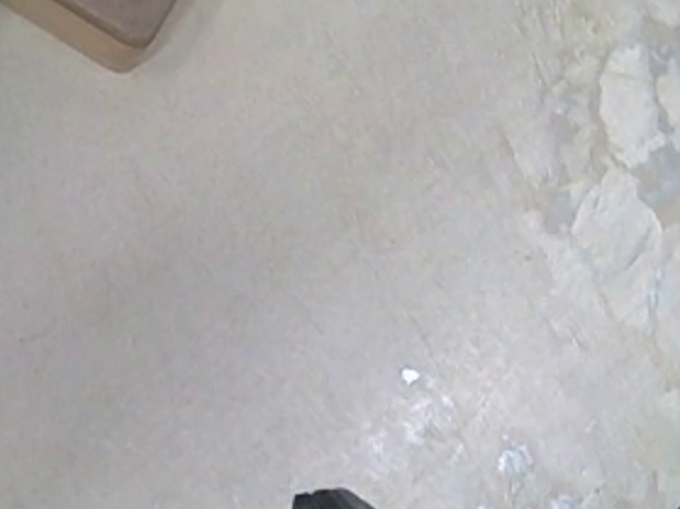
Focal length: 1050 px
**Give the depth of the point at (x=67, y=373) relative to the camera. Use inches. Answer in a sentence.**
From where the picture was taken, the point at (x=67, y=373) is about 12 inches away.

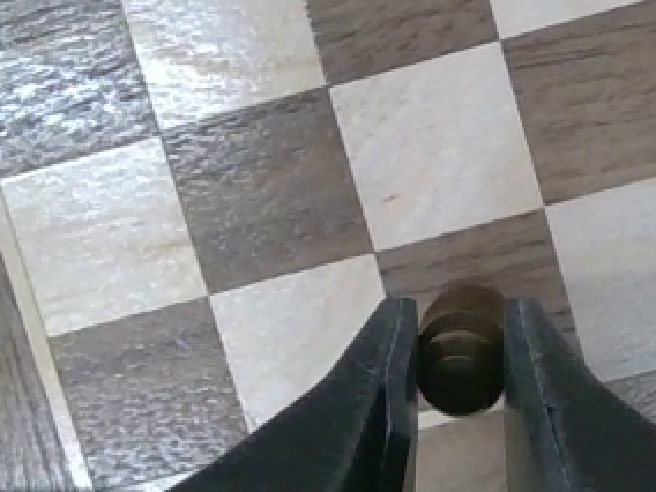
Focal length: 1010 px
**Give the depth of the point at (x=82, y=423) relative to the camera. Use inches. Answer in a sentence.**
From where the picture was taken, the point at (x=82, y=423) is about 7 inches away.

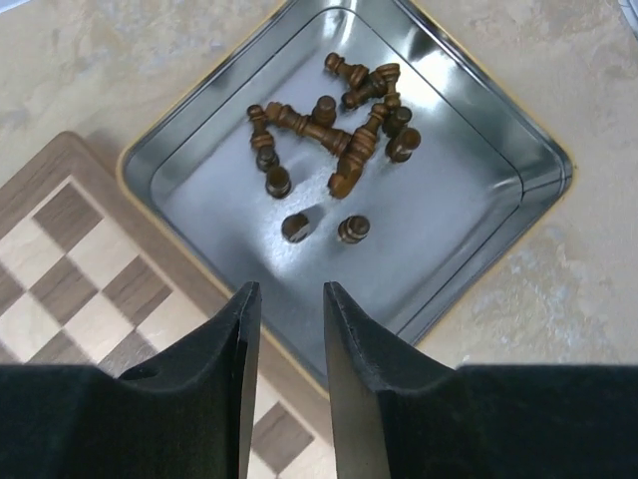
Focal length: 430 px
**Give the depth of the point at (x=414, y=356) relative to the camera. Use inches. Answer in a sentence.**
From where the picture was taken, the point at (x=414, y=356) is about 3 inches away.

